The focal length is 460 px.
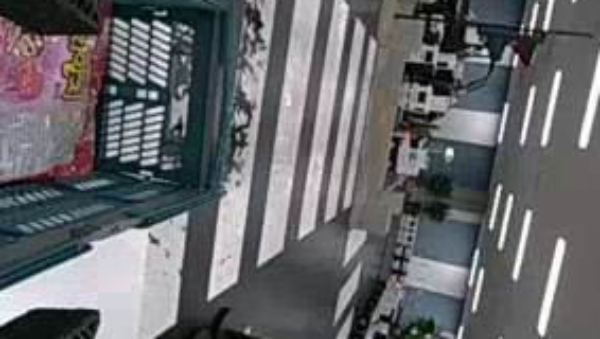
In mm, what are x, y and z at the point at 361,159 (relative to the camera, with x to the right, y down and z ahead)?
(858, -133, 6583)

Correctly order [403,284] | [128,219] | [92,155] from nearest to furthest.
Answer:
[128,219]
[92,155]
[403,284]

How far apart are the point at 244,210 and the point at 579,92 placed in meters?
5.580

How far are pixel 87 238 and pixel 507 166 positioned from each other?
12.254m

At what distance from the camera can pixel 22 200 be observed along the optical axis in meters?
0.379

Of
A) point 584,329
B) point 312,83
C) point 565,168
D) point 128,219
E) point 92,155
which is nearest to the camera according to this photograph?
point 128,219

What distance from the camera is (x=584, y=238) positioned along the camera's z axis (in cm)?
507.7

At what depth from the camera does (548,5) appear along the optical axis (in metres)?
9.658

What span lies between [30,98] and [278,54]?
2678mm

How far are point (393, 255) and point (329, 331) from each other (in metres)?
8.359

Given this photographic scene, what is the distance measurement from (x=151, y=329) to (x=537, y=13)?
1143.4cm

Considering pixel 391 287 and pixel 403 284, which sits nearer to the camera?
pixel 391 287

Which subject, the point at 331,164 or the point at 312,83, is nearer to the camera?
the point at 312,83

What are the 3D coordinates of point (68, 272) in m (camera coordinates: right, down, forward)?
(-0.263, 0.117, 0.506)

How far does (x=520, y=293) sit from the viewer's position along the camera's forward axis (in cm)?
750.4

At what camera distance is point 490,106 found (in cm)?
1440.6

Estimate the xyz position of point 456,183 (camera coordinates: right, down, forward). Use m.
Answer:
(4.901, 0.439, 14.715)

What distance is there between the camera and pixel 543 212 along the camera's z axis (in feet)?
23.376

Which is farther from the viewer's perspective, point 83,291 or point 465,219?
point 465,219

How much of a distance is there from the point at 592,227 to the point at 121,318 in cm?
540.0

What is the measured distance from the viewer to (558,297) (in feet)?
18.162

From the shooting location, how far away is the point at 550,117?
7797 mm

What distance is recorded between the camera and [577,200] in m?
5.561
